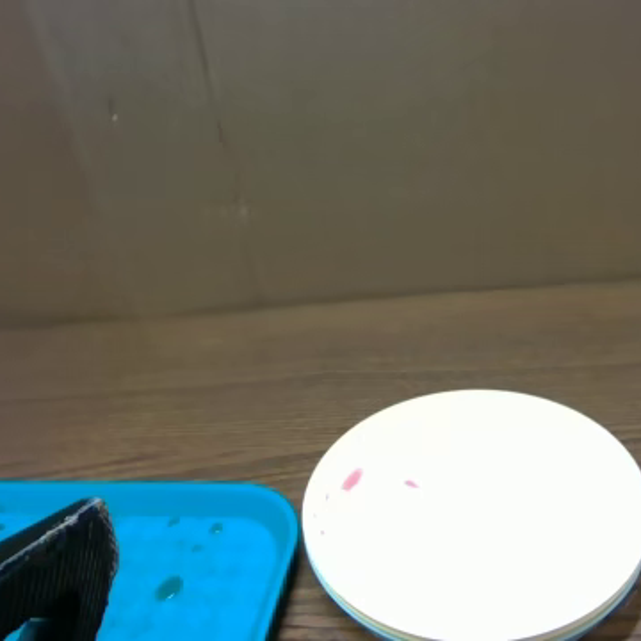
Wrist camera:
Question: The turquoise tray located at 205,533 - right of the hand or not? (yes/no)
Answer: no

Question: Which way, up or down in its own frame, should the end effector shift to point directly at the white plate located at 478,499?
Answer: down

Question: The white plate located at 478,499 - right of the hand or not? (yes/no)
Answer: yes

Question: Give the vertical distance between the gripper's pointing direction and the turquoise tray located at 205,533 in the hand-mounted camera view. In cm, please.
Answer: 18.5 down

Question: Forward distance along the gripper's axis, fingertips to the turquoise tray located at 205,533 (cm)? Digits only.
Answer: 18.3

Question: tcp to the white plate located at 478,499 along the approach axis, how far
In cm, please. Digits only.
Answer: 18.6

